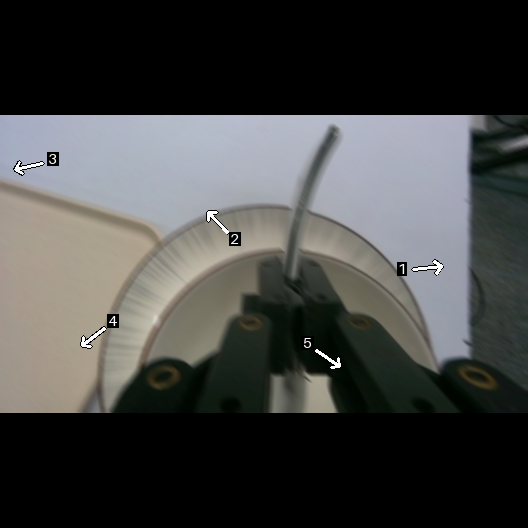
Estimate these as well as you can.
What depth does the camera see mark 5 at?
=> 70 mm
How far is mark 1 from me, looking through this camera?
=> 206 mm
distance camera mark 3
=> 256 mm
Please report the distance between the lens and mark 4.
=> 177 mm
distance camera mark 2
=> 230 mm
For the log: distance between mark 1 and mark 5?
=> 180 mm
